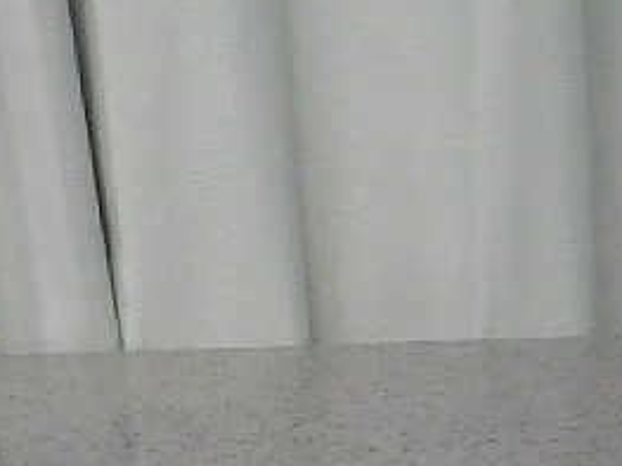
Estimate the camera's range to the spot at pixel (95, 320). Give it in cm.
63.2 centimeters
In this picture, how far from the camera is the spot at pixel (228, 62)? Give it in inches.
23.7 inches
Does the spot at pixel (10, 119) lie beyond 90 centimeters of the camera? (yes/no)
no
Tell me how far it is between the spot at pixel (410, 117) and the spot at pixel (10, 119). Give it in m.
0.207 meters
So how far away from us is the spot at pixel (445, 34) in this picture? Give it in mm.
609 millimeters
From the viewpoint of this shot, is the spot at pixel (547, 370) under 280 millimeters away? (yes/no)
no
